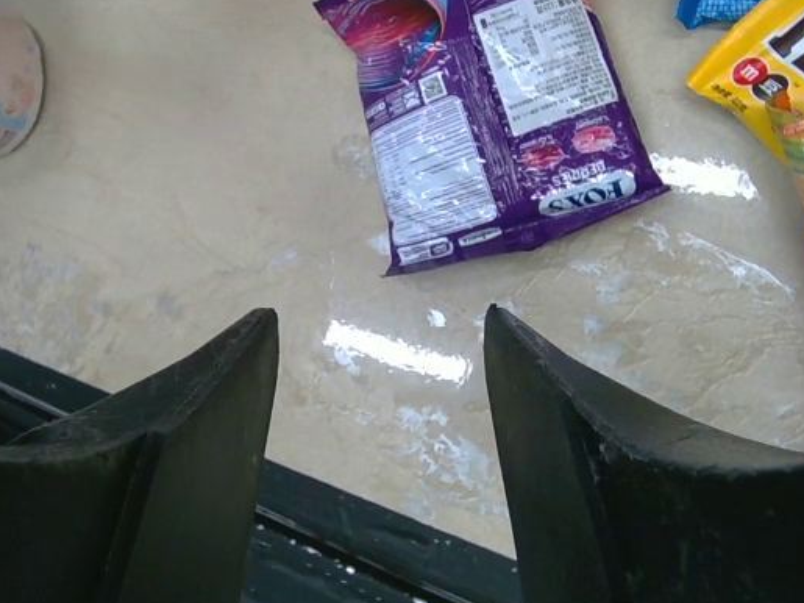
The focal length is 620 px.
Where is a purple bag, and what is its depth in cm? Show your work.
Position in the image: (508, 146)
Edge pixels: (371, 131), (607, 49)
Apparent span = √((607 − 371)² + (131 − 49)²) = 250 px
True span ≈ 11.9 cm
Depth = focal length × true span ÷ apparent span = 620 × 11.9 ÷ 250 = 29.5 cm
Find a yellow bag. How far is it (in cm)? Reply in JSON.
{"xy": [803, 42], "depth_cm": 24.0}
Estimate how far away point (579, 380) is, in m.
0.10
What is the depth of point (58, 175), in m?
0.45
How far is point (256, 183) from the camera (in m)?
0.37
